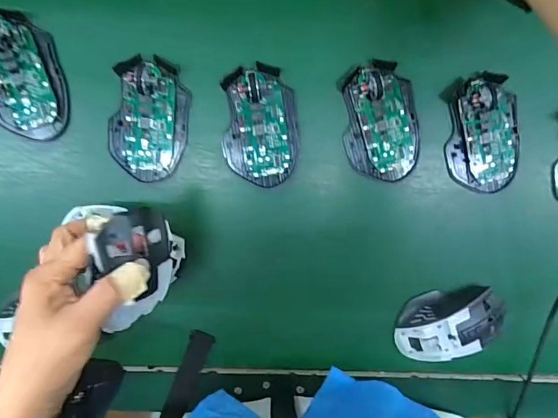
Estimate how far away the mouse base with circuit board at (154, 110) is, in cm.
38.1
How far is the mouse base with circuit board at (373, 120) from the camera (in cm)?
38.6
